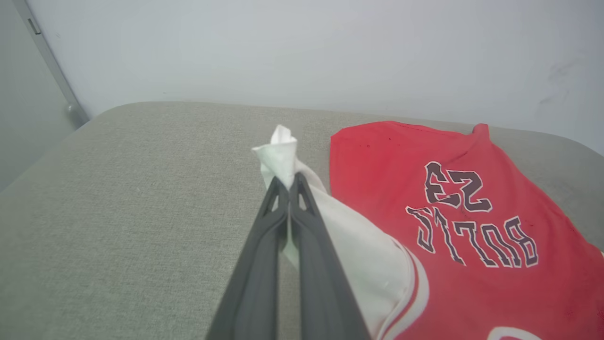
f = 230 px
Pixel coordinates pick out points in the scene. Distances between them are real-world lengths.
The distance of pixel <131, 126> from pixel <306, 157> is about 0.31m.
Of pixel <499, 263> and pixel <453, 182>, the camera is closer to pixel <499, 263>.
The distance from the camera to pixel <423, 102> exceeds that to pixel <306, 157> by 0.32m.
The estimated distance from pixel <423, 102> to pixel <83, 229> is 0.77m.
As the crow flies, pixel <499, 263> to pixel <488, 316> is 0.07m.
Pixel <83, 229> lies at roughly 0.24m from the camera.
Relative to the camera, pixel <131, 126> sits at a depth of 0.39m.
Pixel <488, 316> lies at roughly 0.19m from the camera.
